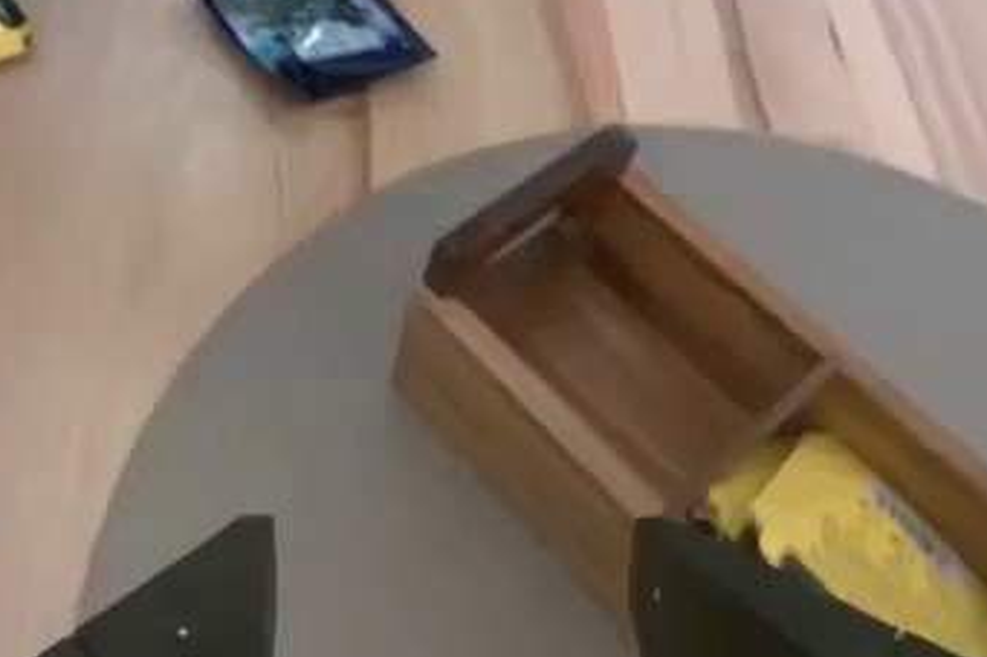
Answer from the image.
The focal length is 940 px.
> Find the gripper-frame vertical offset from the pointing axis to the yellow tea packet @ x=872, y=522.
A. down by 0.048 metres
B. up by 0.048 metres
A
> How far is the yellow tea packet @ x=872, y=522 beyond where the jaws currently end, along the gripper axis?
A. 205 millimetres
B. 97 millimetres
B
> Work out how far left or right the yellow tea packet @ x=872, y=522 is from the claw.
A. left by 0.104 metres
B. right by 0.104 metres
B
